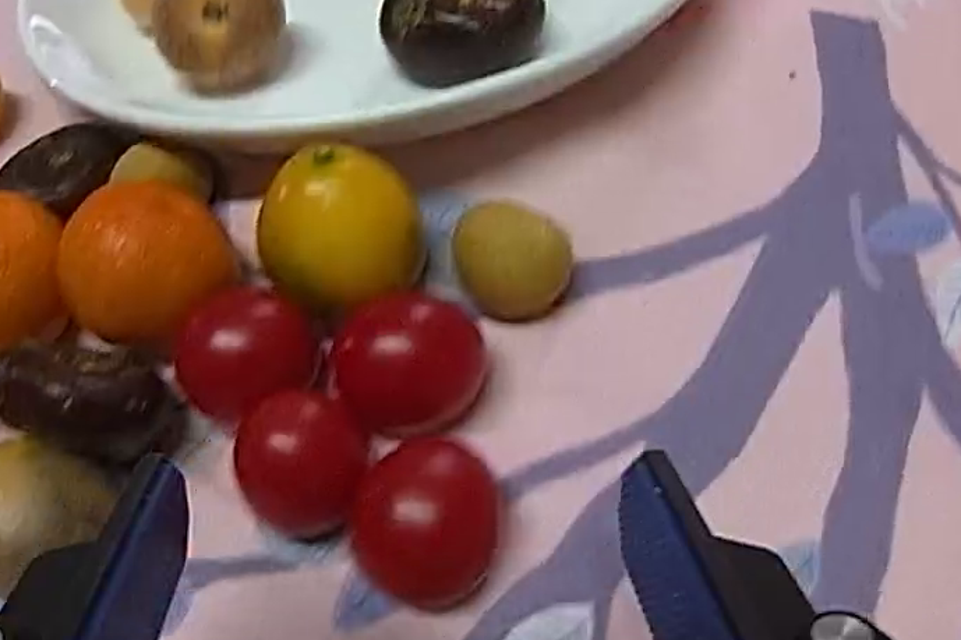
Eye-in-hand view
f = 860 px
At what distance from the camera does the red tomato at x=423, y=522 appear?
(A) 61 mm
(B) 233 mm
(C) 149 mm
(D) 95 mm
Answer: (C)
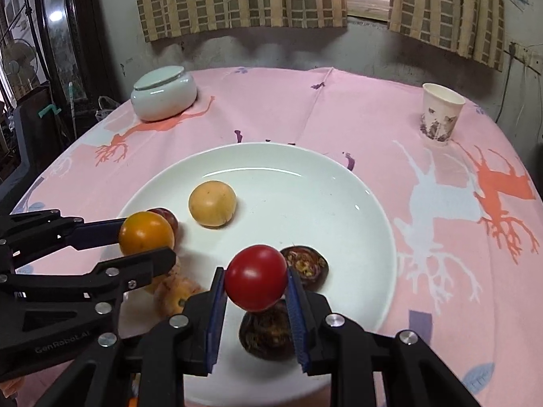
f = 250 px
At what distance from the camera does the red tomato at x=257, y=273 appear?
(A) 163 mm
(B) 101 mm
Answer: (B)
